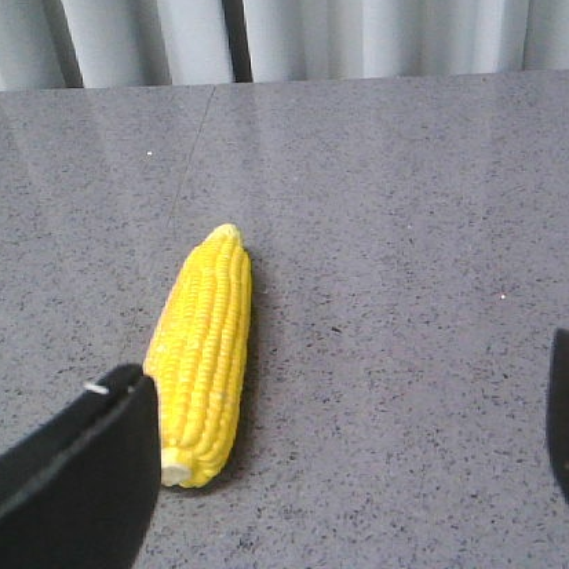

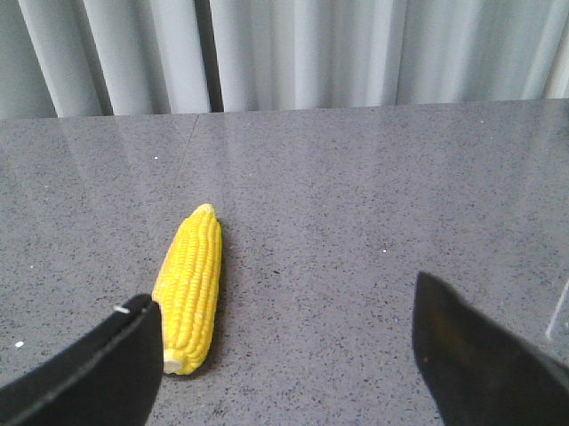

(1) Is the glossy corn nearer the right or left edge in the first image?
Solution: left
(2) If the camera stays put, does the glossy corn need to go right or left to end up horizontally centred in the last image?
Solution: right
